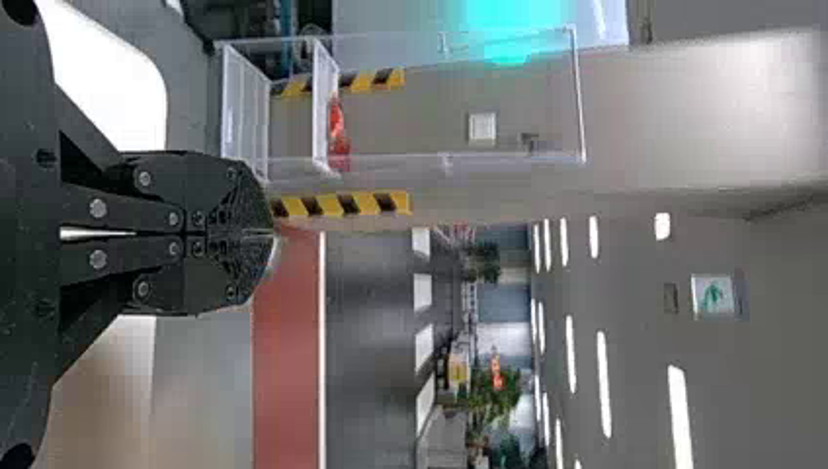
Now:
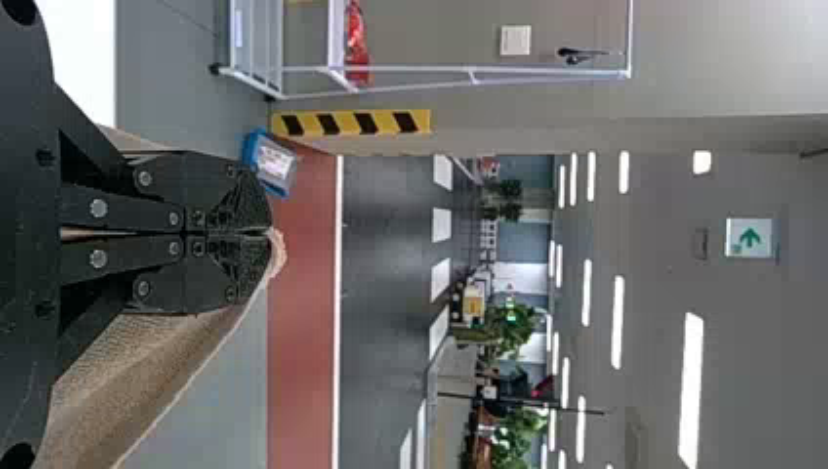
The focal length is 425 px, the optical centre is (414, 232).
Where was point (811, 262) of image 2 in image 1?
[771, 315]
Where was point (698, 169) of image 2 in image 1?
[659, 231]
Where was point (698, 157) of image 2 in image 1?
[658, 220]
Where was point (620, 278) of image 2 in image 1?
[601, 335]
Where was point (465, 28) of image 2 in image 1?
[437, 117]
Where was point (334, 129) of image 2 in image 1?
[318, 211]
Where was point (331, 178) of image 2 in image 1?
[314, 255]
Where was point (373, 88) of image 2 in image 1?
[354, 173]
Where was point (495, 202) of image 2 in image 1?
[473, 263]
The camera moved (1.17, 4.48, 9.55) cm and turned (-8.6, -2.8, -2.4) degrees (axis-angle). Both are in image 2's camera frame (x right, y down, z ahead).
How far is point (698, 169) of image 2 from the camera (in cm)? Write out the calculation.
Same point in image 1: (659, 231)
Lens distortion: small
With the camera's turn undone = (659, 231) rotated by (8.6, 2.8, 2.4) degrees = (691, 177)
Shift in y = 177 − 169 = 8 px, too small to triangulate
Depth ≈ 346.1 cm
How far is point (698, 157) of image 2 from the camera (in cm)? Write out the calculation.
Same point in image 1: (658, 220)
Lens distortion: small
With the camera's turn undone = (658, 220) rotated by (8.6, 2.8, 2.4) degrees = (692, 165)
Shift in y = 165 − 157 = 8 px, too small to triangulate
Depth ≈ 347.2 cm
